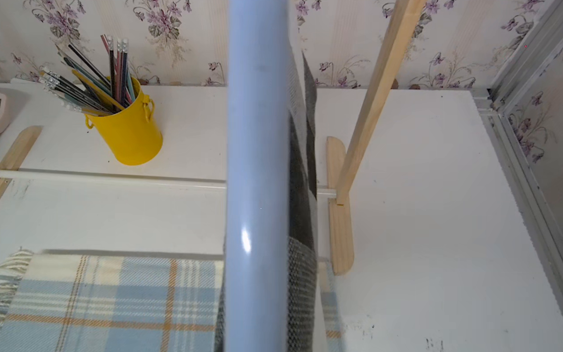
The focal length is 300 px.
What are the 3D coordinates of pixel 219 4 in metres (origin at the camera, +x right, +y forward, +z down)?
(-0.116, 0.540, -0.290)

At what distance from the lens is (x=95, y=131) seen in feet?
1.814

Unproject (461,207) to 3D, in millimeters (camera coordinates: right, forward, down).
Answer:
(269, 494, 45)

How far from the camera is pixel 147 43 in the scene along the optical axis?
593 millimetres

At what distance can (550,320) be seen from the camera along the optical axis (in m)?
0.412

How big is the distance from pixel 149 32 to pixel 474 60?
633 millimetres

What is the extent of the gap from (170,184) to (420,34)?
515 mm

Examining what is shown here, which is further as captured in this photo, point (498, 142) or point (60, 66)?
point (60, 66)

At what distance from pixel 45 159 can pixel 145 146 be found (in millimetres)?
207

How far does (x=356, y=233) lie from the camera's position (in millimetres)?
462

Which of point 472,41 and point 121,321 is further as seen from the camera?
point 472,41

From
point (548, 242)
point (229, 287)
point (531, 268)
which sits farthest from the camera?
point (548, 242)

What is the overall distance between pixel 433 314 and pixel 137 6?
66.8 centimetres

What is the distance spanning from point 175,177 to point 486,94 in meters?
0.633

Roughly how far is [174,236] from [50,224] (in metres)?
0.212

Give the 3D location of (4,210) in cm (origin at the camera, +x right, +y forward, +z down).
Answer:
(-47.0, 45.5, 5.5)

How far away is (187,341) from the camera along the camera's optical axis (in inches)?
14.05

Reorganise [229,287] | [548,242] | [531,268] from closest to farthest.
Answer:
[229,287]
[531,268]
[548,242]

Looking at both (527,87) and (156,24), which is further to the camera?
(527,87)

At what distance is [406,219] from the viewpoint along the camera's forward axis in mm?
478

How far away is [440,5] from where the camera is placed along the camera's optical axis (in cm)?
54.7

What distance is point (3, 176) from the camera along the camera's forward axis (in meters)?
0.472

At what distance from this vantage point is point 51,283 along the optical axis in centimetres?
38.0
